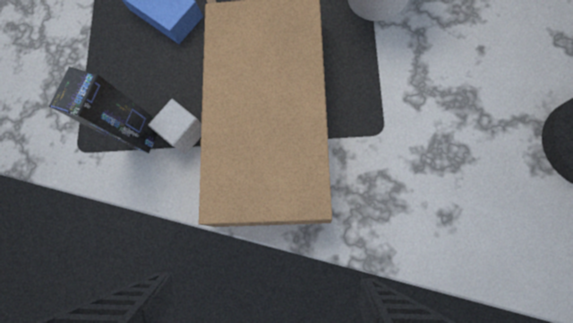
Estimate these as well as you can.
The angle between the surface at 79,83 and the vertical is 90 degrees.
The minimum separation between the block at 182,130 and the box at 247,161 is 0.4 inches.
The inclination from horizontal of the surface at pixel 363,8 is 80 degrees.
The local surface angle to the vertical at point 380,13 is 10 degrees.
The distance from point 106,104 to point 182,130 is 2.7 inches.
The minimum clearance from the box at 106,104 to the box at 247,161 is 2.3 inches.
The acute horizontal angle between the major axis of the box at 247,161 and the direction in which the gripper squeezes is 87 degrees.
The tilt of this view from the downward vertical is 15 degrees.
